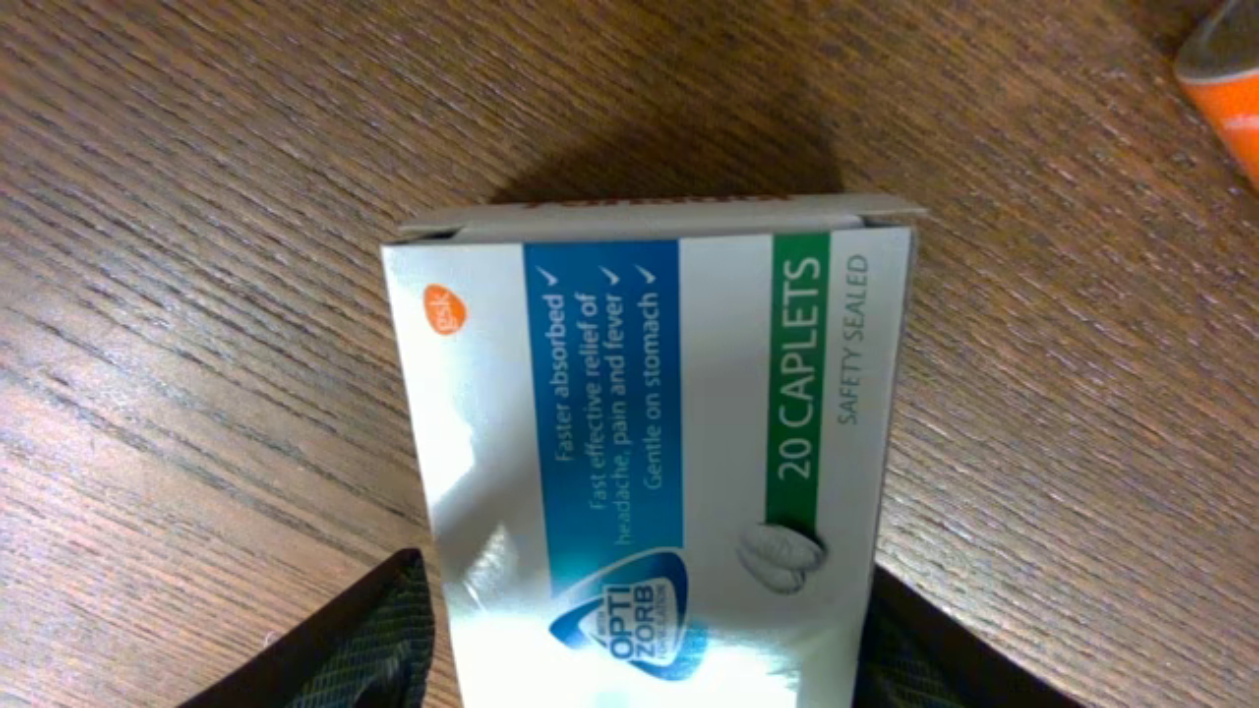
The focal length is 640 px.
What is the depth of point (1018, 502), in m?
0.099
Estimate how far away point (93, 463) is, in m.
0.104
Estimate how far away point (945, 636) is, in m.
0.066
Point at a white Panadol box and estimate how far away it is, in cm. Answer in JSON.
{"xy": [650, 337], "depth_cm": 6.1}
